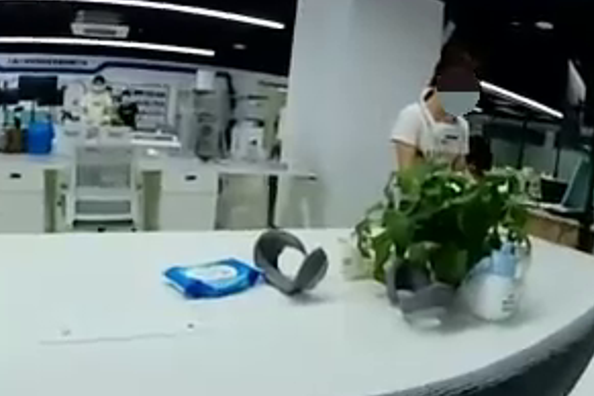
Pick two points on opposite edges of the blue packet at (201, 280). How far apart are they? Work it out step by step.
Actual size ≈ 18.5 cm
Edge pixels: (169, 285), (258, 272)
Size in pixels = sqrt((258 - 169)^2 + (285 - 272)^2) = 90 px
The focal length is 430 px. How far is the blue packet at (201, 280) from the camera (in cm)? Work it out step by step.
Distance = focal length * actual size / size in pixels = 430 * 18.5 / 90 = 88.4 cm
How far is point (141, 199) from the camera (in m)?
2.88
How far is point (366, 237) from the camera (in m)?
0.98
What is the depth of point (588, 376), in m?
0.59
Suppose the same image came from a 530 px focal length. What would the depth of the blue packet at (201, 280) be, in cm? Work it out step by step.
Distance = focal length * actual size / size in pixels = 530 * 18.5 / 90 = 108.9 cm
